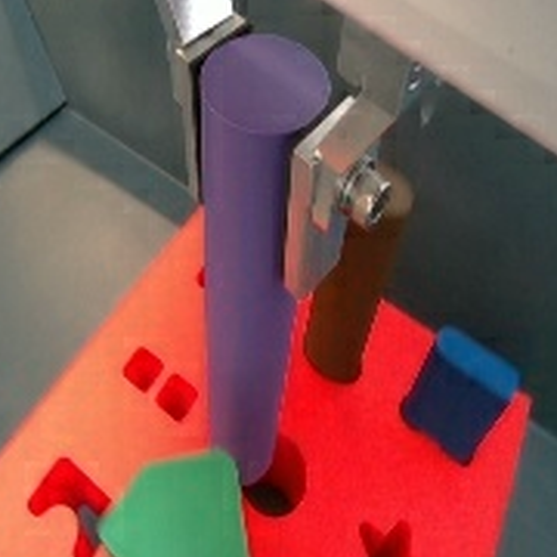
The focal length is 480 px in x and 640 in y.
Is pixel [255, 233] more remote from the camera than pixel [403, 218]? no
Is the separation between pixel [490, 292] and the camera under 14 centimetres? no
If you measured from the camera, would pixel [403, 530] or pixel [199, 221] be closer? pixel [403, 530]
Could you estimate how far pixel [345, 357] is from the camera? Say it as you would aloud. twenty-seven centimetres
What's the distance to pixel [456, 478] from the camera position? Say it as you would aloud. twenty-six centimetres
